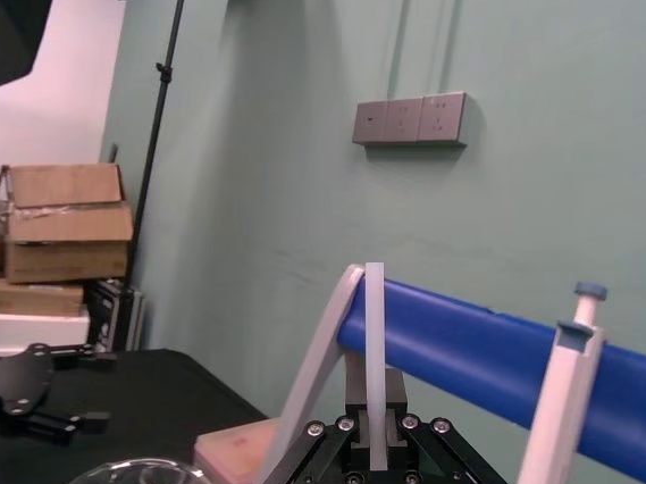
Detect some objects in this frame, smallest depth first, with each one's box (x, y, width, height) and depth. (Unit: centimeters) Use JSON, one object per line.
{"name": "wall power socket", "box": [418, 92, 47, 52], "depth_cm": 80.7}
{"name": "wall power socket", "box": [383, 98, 40, 45], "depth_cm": 87.1}
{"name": "wall power socket", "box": [353, 101, 35, 43], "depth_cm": 93.6}

